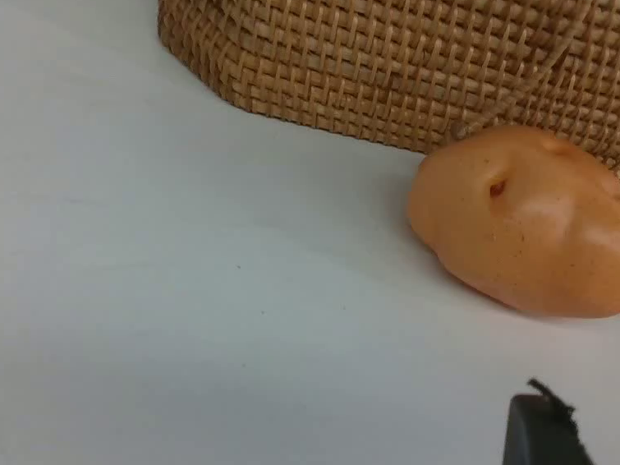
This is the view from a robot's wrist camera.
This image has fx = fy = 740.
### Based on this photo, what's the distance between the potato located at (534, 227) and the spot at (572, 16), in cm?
9.1 centimeters.

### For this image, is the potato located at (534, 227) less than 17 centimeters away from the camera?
Nope.

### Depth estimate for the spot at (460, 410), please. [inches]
9.9 inches.

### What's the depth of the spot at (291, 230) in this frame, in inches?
11.4 inches.

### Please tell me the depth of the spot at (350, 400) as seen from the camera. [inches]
9.4 inches.

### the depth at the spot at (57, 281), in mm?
237 millimeters.

